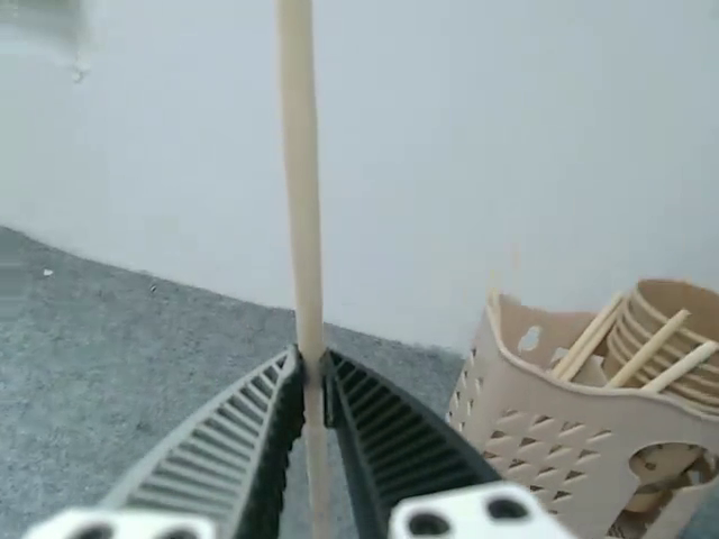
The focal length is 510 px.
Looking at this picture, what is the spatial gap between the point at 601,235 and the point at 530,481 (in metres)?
0.260

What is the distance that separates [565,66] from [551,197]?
110mm

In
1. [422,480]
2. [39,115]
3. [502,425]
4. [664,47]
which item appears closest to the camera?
[422,480]

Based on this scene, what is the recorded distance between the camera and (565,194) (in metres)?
0.457

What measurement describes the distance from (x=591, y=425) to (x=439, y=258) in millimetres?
266

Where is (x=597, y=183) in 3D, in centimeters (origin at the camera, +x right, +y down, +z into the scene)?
(20.9, -7.9, 44.6)

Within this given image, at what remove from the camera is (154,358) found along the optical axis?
0.431m

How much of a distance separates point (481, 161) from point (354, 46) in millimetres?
150

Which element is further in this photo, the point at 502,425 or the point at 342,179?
the point at 342,179

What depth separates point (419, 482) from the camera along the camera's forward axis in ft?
0.278

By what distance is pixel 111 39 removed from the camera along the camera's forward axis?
486mm

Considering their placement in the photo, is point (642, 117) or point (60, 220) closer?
point (642, 117)

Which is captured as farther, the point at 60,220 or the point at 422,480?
the point at 60,220

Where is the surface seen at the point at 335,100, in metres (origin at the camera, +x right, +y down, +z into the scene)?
(-0.022, -0.159, 0.467)

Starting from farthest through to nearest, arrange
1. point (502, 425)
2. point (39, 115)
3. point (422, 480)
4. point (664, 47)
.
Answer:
point (39, 115)
point (664, 47)
point (502, 425)
point (422, 480)

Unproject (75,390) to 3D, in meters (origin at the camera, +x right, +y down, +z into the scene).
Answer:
(-0.213, 0.088, 0.383)

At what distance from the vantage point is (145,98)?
0.509 m

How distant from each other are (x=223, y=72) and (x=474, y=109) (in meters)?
0.235

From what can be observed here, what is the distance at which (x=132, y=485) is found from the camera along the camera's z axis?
81mm

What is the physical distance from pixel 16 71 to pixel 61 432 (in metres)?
0.397

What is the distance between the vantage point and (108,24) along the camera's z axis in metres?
0.479

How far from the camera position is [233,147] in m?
0.514

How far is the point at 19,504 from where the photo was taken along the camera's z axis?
11.90 inches
